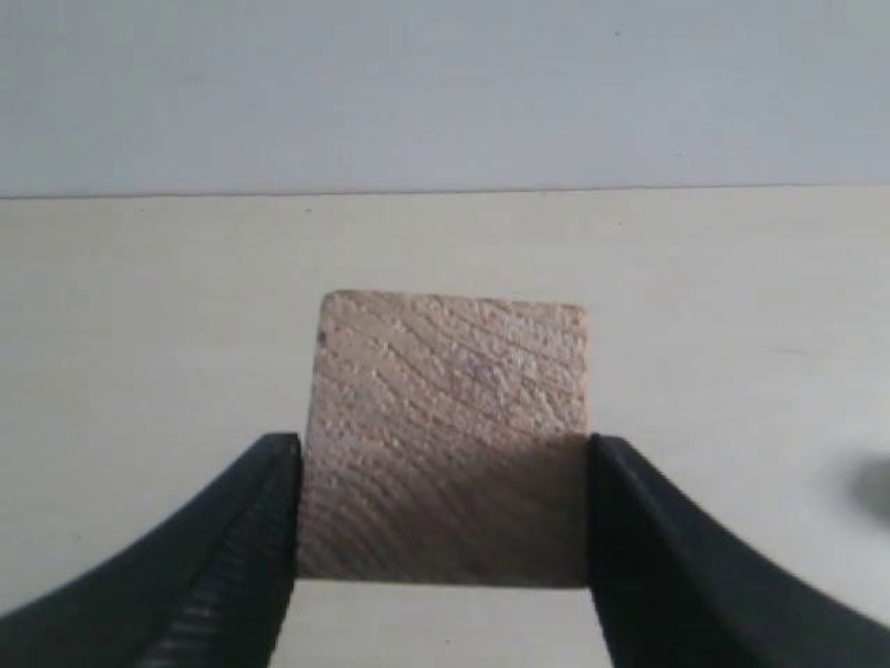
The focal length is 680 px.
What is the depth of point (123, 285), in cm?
46.4
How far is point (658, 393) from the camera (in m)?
0.491
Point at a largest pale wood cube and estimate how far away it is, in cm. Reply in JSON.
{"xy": [447, 432], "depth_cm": 11.0}
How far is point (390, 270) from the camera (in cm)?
49.7
